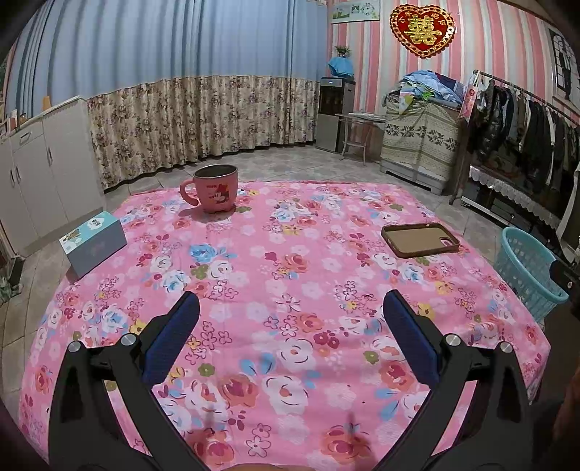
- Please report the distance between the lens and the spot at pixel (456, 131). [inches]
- 59.0 inches.
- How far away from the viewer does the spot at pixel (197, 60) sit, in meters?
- 1.632 meters.
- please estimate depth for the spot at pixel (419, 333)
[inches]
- 2.7 inches.
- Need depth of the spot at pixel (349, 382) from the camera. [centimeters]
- 15.6 centimeters.
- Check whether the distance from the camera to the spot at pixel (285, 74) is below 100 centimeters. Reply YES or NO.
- NO.
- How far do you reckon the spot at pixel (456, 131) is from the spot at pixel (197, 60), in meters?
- 2.630 meters.
